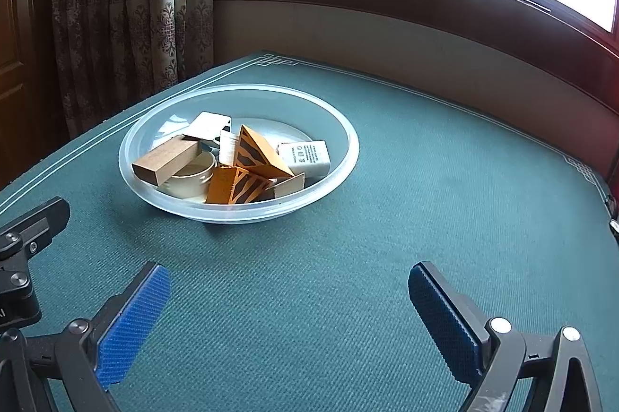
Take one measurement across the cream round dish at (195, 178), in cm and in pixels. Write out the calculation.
Physical size ≈ 3.0 cm
Opposite edges: (182, 167), (205, 195)
Size in pixels = sqrt((205 - 182)^2 + (195 - 167)^2) = 36 px
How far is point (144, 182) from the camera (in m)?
0.200
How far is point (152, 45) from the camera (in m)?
0.675
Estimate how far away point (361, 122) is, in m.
0.358
